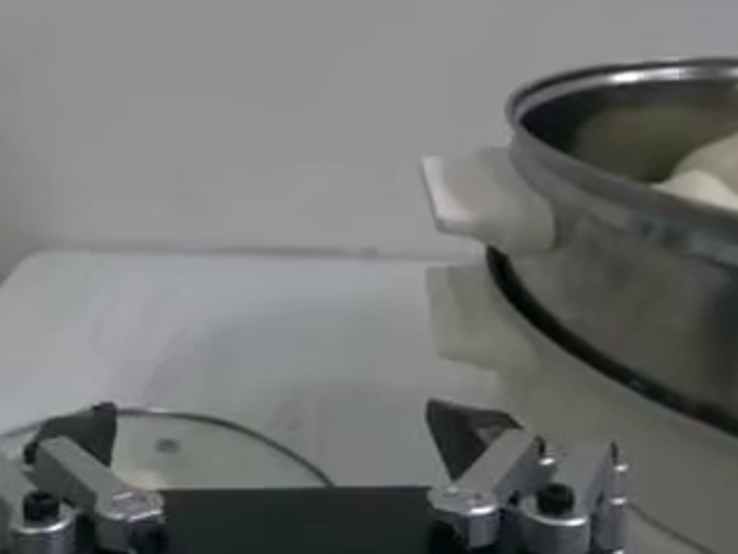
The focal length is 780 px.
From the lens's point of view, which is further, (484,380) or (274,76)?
(274,76)

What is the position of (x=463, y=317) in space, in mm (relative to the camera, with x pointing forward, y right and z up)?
(360, 40, -17)

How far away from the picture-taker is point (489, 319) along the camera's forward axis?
0.350m

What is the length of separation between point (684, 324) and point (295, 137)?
1.530 ft

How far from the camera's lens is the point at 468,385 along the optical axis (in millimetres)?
553

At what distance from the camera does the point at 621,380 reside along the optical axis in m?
0.293

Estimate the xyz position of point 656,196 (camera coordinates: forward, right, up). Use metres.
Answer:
(0.266, 0.090, 0.026)

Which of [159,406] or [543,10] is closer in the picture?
[159,406]

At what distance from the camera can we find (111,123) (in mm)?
672

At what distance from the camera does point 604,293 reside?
0.968 feet

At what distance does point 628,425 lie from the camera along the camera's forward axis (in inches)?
11.93

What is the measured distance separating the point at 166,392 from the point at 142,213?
245mm

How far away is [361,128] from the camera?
683mm

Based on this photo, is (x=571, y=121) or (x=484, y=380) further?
(x=484, y=380)

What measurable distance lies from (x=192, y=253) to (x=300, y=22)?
233 mm

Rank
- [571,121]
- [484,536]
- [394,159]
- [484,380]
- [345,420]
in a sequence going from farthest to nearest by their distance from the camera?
[394,159] → [484,380] → [345,420] → [571,121] → [484,536]

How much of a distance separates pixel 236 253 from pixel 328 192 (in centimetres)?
10.4

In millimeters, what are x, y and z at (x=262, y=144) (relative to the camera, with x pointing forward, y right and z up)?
(686, -97, 118)

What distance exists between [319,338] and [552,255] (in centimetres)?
30.3

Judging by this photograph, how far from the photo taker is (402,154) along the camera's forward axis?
695 mm

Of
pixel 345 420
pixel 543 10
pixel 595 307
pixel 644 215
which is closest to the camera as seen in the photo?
pixel 644 215

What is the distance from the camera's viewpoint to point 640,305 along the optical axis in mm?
282

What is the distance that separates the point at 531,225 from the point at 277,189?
0.422m
